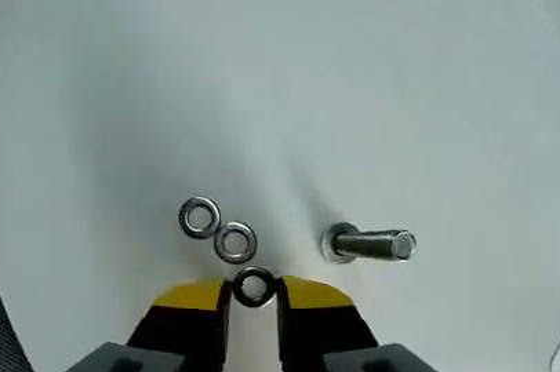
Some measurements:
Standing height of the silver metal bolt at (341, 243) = 60 mm.
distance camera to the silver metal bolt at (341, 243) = 115 mm.
